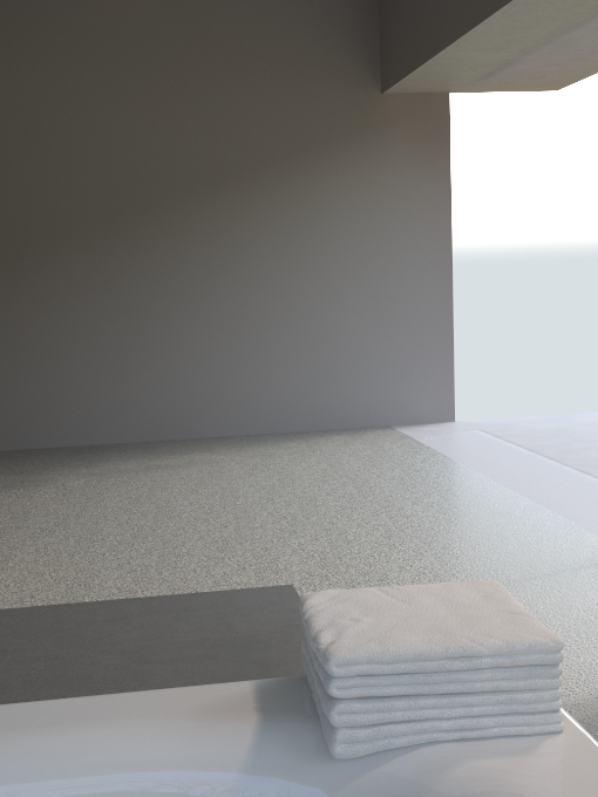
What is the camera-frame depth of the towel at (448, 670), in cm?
147.8
